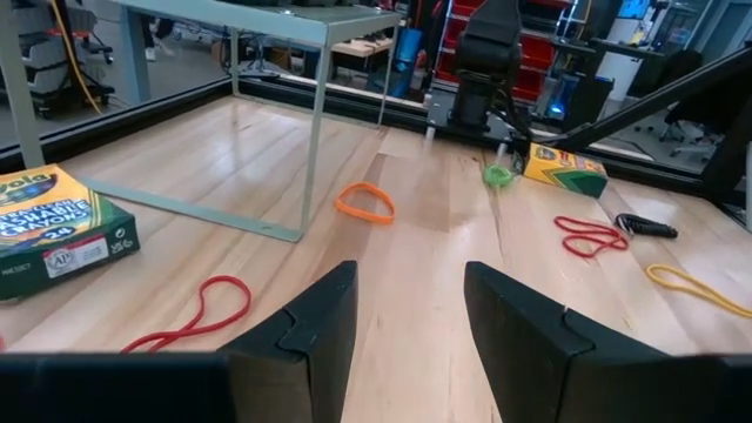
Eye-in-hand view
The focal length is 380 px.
sideways move to the box at (x=66, y=230):
19 cm to the left
the box at (x=66, y=230) distance from viewpoint:
22 cm
